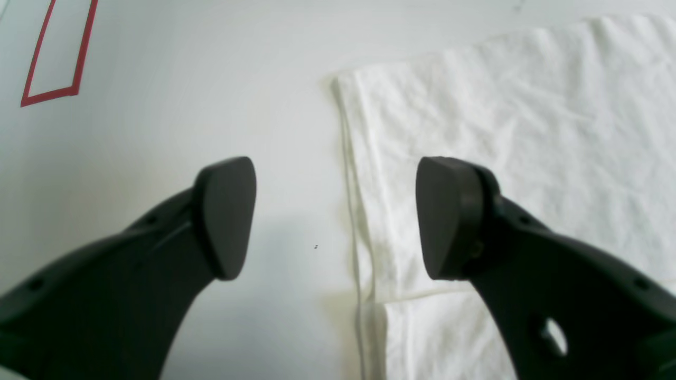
Input: So how far is point (x=543, y=106) from point (x=606, y=24)?
[a] 46 mm
[b] 78 mm
Output: b
Input: Checking: how far is point (x=75, y=229) from my camera right now?
[a] 244 mm
[b] 1177 mm
[c] 111 mm
[d] 536 mm
Output: a
Input: the depth at point (x=543, y=106)?
[a] 196 mm
[b] 23 mm
[c] 96 mm
[d] 47 mm
Output: a
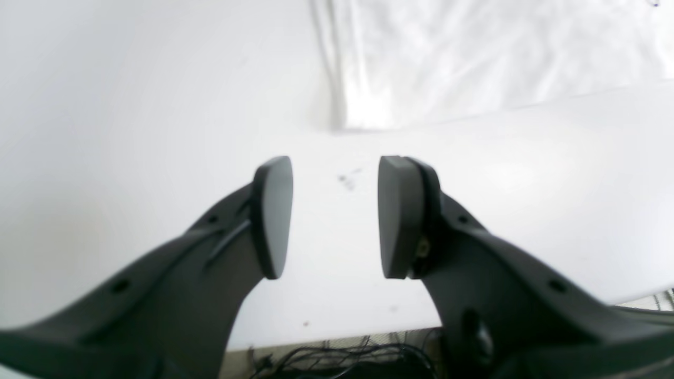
Input: So how far is point (x=525, y=99) from point (x=49, y=23)?
[a] 242 mm
[b] 153 mm
[c] 381 mm
Output: c
Input: Checking: how far is point (x=357, y=295) from my camera right now?
[a] 319 mm
[b] 176 mm
Output: b
Input: the depth at point (x=286, y=326)?
[a] 370 mm
[b] 174 mm
Output: b
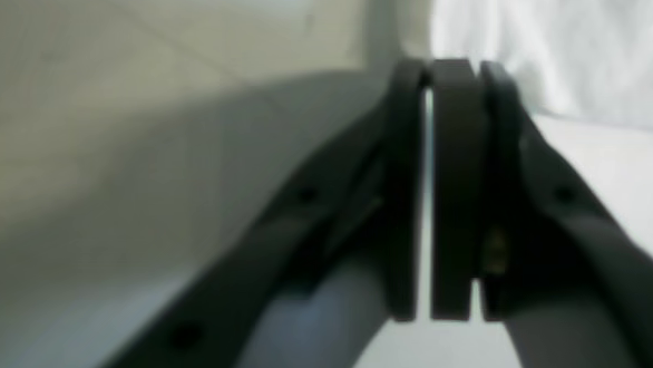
Input: So how far is point (x=561, y=31) from point (x=322, y=127)?
[a] 59 mm
[b] 123 mm
[c] 259 mm
[d] 28 mm
Output: a
Input: Checking: how far is point (x=538, y=18) from my camera right now?
[a] 87 mm
[b] 124 mm
[c] 43 mm
[d] 61 mm
Output: b
Input: the depth at point (x=145, y=113)?
[a] 197 mm
[b] 371 mm
[c] 699 mm
[d] 104 mm
Output: d
